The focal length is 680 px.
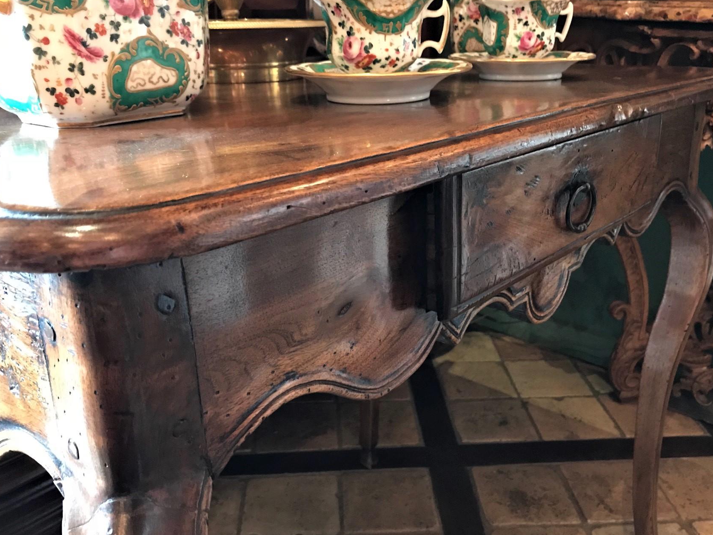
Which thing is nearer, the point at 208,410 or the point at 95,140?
the point at 208,410

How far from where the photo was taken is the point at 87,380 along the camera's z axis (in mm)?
326

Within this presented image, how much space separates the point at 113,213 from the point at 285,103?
1.16 ft

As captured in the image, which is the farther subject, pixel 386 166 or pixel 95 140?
pixel 95 140

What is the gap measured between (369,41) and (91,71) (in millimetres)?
231

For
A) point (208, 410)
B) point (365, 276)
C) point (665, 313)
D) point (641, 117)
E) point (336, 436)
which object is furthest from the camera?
point (336, 436)

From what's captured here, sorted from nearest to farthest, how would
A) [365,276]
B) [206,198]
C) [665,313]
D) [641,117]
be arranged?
[206,198], [365,276], [641,117], [665,313]

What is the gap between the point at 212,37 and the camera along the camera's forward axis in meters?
0.76

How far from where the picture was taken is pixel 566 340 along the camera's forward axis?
1597 millimetres

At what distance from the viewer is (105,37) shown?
467 millimetres

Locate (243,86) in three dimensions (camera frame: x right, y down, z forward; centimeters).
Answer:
(-13, -21, 77)

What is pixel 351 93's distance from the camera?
0.59 metres

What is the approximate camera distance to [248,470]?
1.27 meters

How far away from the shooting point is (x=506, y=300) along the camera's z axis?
576 millimetres

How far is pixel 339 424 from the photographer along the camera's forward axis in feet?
4.59

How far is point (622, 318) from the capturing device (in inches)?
56.0

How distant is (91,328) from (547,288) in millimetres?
439

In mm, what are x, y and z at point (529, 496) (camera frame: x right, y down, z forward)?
(299, 394, 1168)

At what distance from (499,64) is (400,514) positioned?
765mm

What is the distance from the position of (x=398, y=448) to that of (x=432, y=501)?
0.53 ft

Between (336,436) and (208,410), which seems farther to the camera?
(336,436)

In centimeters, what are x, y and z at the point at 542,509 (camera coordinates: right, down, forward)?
(31, 41, 114)

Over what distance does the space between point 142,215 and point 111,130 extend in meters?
0.24
